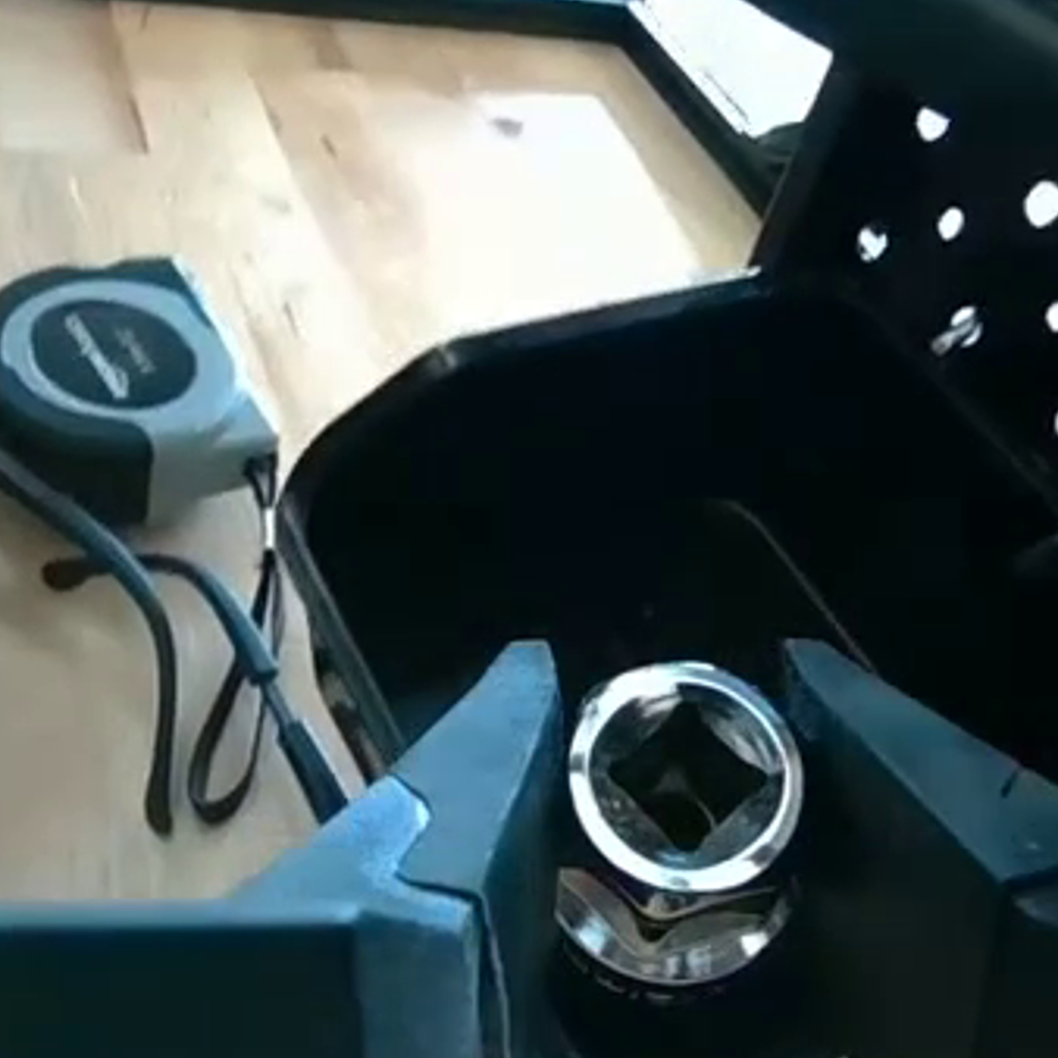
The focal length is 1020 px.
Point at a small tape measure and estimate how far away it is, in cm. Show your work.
Location: (104, 386)
Endpoints: (4, 447), (224, 333)
Size in the image = √((224 − 4)² + (447 − 333)²) = 248 px
True size ≈ 5.5 cm
Distance = focal length × true size ÷ size in the image = 1020 × 5.5 ÷ 248 = 22.6 cm
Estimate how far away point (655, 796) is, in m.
0.096
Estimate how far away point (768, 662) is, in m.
0.189
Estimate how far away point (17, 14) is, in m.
0.365
